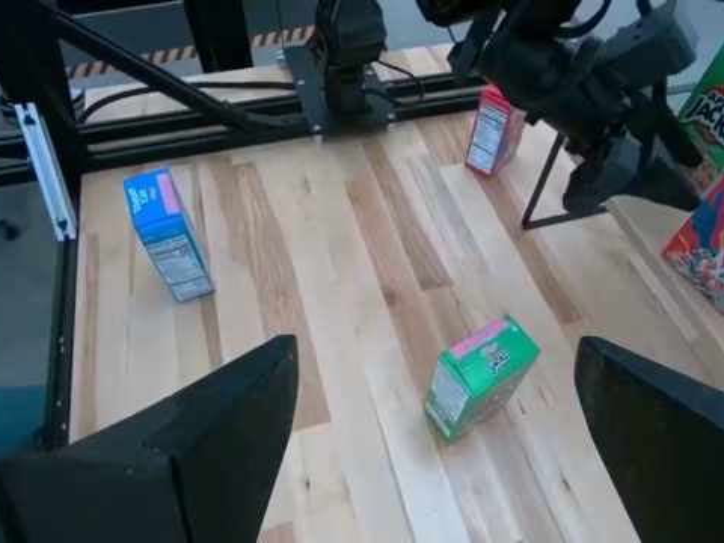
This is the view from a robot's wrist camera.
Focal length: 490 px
Q1. Determine whether pixel x=647, y=300 is positioned at a distance of less than 110 cm from the camera.
A1. yes

Q2. What is the distance between pixel x=349, y=101 and pixel x=211, y=456, measured point to point?
A2. Roughly 67.4 cm in a straight line.

Q3. Give me the range from the camera to pixel x=349, y=101.
A3. Depth: 68.8 cm.

Q4. Estimate the distance between the camera and pixel x=424, y=521.
A4. It's 41.8 cm away.

